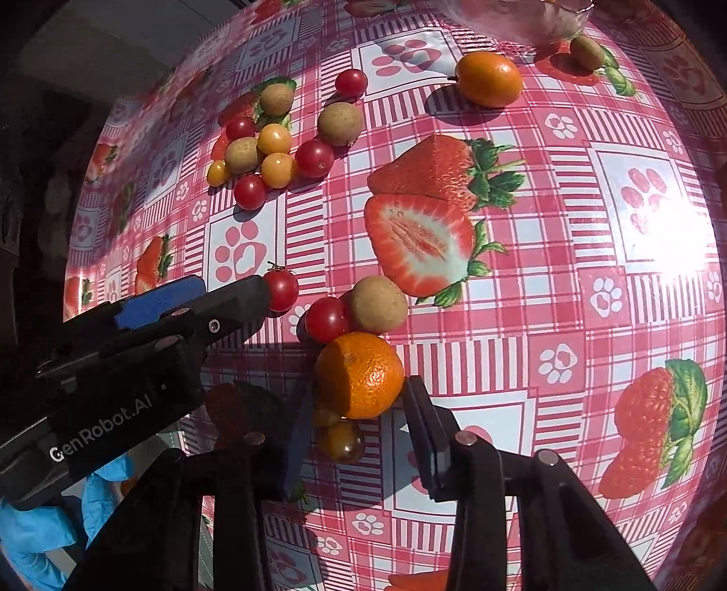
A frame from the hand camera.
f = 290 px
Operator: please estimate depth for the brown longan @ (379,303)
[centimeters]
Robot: 11.7 cm.
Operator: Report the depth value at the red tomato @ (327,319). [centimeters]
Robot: 12.9 cm.
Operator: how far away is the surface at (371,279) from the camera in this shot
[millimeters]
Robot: 121 mm.
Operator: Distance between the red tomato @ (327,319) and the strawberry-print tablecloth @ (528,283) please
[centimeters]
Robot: 9.5 cm.
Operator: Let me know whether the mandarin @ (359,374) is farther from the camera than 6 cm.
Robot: Yes.
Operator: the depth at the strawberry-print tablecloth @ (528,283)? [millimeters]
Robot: 116 mm.
